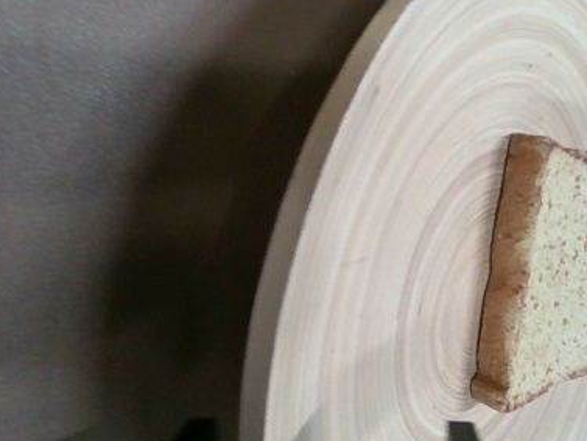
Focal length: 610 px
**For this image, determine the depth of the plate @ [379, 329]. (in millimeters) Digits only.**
195

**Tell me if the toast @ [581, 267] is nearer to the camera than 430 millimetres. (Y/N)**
Y

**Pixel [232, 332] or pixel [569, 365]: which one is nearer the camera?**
pixel [232, 332]

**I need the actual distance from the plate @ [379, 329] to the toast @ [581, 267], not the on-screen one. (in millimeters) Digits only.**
125

